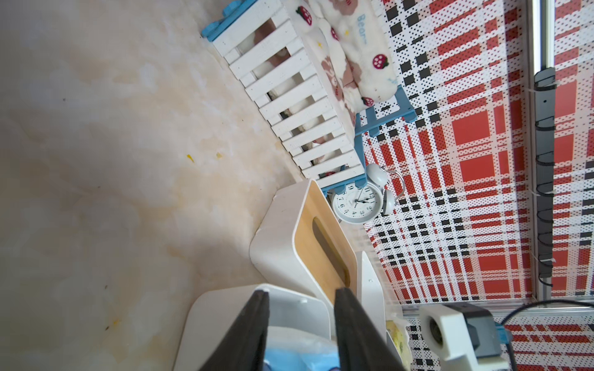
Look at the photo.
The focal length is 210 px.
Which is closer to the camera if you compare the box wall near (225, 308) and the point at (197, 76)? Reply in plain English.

Looks like the box wall near (225, 308).

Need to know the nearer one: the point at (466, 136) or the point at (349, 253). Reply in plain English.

Going with the point at (349, 253).

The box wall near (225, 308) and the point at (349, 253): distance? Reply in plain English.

23.3 centimetres or so.

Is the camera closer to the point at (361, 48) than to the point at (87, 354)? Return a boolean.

false

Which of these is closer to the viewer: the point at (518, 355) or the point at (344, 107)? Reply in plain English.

The point at (344, 107) is closer to the camera.

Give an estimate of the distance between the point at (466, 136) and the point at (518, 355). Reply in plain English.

About 70.0 centimetres, straight-line.

